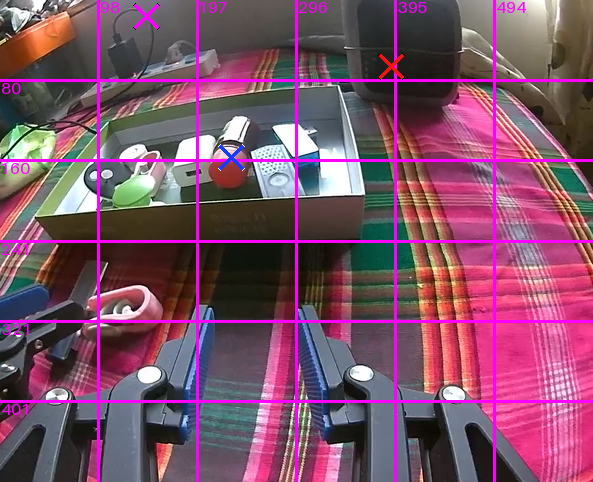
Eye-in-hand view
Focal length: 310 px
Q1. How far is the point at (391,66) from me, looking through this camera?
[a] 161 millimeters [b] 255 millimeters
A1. b

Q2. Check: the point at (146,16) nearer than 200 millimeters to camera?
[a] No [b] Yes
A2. a

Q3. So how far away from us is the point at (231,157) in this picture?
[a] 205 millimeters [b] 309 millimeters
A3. a

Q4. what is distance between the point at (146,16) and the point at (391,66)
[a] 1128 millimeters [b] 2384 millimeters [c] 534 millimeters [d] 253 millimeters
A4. c

